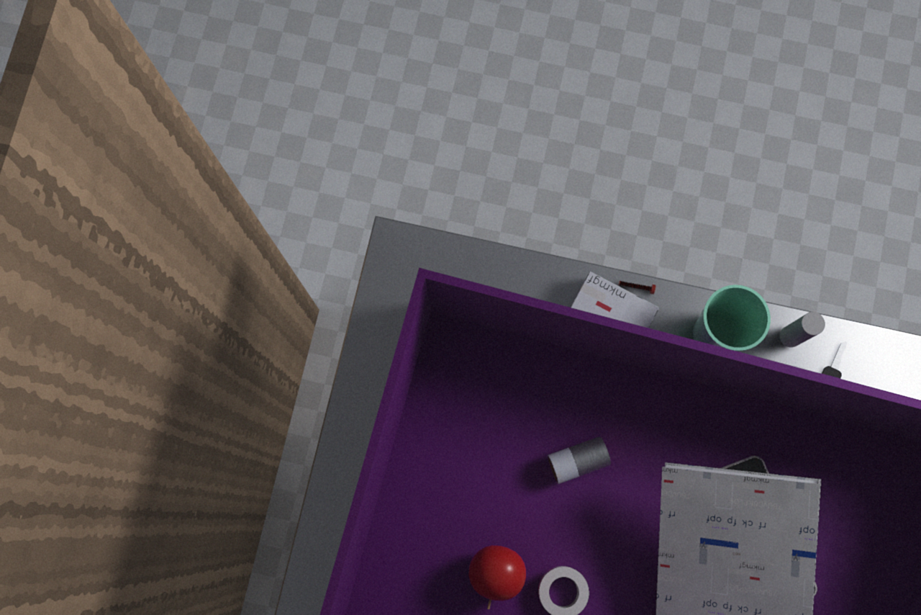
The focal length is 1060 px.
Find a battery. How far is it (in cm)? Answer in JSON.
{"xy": [579, 459], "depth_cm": 113.9}
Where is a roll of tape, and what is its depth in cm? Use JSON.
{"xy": [580, 586], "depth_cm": 112.7}
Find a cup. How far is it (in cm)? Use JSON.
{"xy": [733, 319], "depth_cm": 118.7}
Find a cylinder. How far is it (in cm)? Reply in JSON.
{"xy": [802, 329], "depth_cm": 112.4}
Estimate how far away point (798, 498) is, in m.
1.04
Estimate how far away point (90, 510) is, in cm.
103.5
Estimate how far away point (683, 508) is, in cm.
108.1
